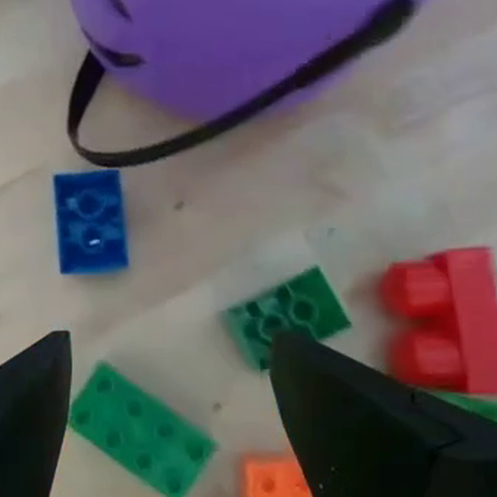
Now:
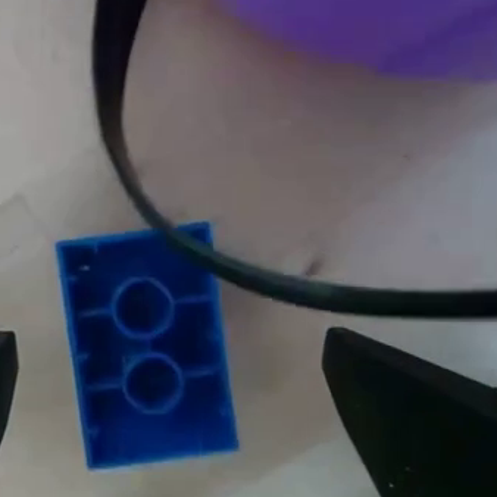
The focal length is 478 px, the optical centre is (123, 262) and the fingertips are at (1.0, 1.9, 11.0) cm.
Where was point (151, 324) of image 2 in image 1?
[92, 211]
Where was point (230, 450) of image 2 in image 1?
[123, 262]
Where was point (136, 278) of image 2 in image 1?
[87, 190]
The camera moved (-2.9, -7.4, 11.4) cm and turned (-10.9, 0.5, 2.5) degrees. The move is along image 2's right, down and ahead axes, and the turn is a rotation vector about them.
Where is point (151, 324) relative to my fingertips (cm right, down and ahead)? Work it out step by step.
Same point in image 1: (92, 211)
Lens distortion: small
Without the rotation = (92, 211) rotated by (10.9, -0.5, -2.5) degrees = (82, 117)
Parallax in y = 117 − 324 = -207 px
Pixels from centre = 117 − 262 = -145 px
Depth = (focal length × move down − pixels from centre × move ahead) / parallax = (478 × (-7.4) − (-145) × 11.4) / (-207) = (-3537.2 − (-1653)) / (-207) = -1884.2 / (-207) = 9.1 cm
Right of the camera = (x − centre x) × depth / focal length = (151 − 123) × 9.1 / 478 = 0.5 cm
Down from the camera = (y − centre y) × depth / focal length = (324 − 262) × 9.1 / 478 = 1.2 cm
From the fingertips = (right, down, depth) − fingertips = (0.5, 1.2, 9.1) − (1.0, 1.9, 11.0) = (-0.5, -0.7, -1.9) cm
Would closing now pinch that exact spot? maybe
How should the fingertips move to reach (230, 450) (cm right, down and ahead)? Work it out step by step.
Same point in image 1: (123, 262)
Lens distortion: small
Without the rotation = (123, 262) rotated by (10.9, -0.5, -2.5) degrees = (117, 170)
Parallax in y = 170 − 450 = -280 px
Pixels from centre = 170 − 262 = -92 px
Depth = (focal length × move down − pixels from centre × move ahead) / parallax = (478 × (-7.4) − (-92) × 11.4) / (-280) = (-3537.2 − (-1048.8)) / (-280) = -2488.4 / (-280) = 8.9 cm
Right of the camera = (x − centre x) × depth / focal length = (230 − 123) × 8.9 / 478 = 2.0 cm
Down from the camera = (y − centre y) × depth / focal length = (450 − 262) × 8.9 / 478 = 3.5 cm
From the fingertips = (right, down, depth) − fingertips = (2.0, 3.5, 8.9) − (1.0, 1.9, 11.0) = (1.0, 1.6, -2.1) cm
Would closing now pinch that exact spot? yes
